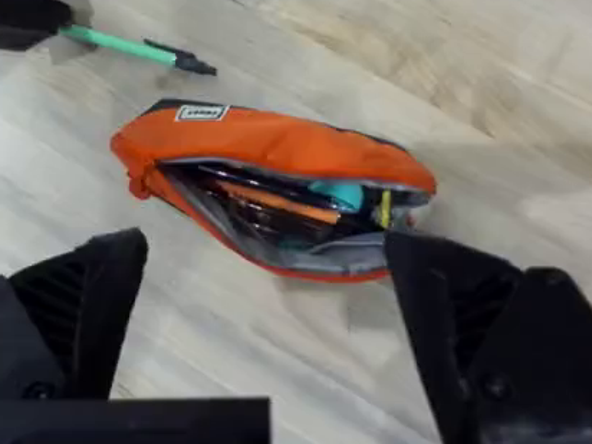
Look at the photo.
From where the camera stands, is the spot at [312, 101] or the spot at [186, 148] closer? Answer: the spot at [186, 148]
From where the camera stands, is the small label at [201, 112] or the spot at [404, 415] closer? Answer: the small label at [201, 112]
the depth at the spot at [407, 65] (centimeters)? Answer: 39.6cm
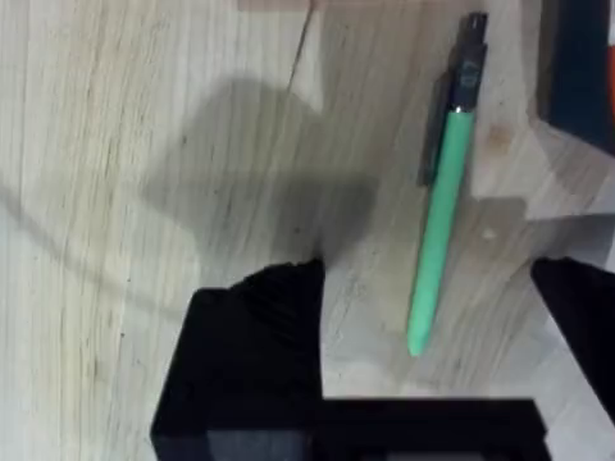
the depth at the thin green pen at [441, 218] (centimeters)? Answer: 18.9cm
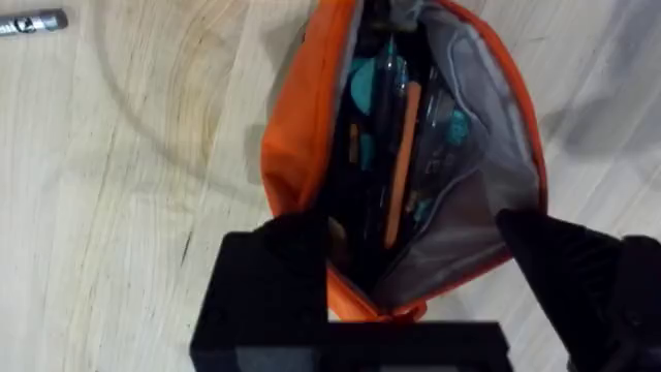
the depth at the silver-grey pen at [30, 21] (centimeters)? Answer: 21.5cm
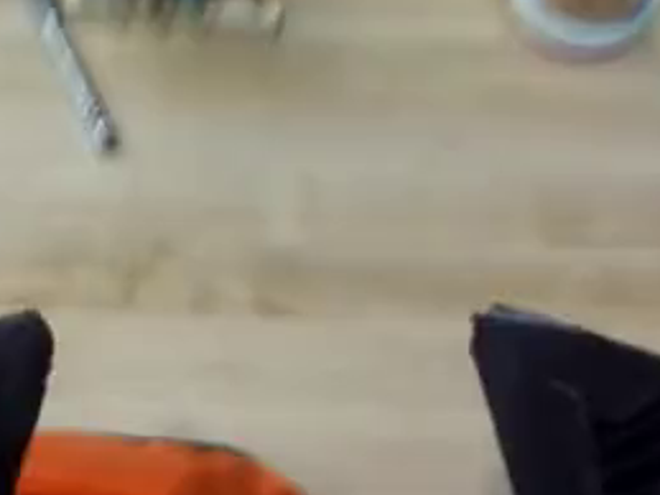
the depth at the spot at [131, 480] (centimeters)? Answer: 36.3cm
